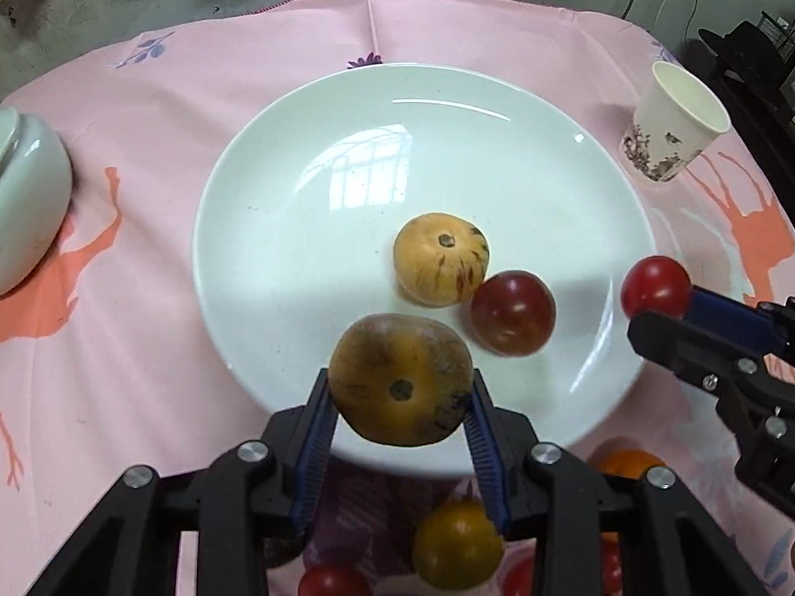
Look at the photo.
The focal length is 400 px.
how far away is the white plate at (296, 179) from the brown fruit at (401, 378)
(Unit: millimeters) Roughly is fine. 162 mm
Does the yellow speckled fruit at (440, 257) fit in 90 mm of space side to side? yes
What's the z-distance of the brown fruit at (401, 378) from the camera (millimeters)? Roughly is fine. 100 mm
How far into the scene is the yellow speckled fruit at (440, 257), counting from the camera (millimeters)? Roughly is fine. 176 mm
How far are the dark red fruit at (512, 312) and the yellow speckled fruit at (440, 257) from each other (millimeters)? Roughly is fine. 40 mm
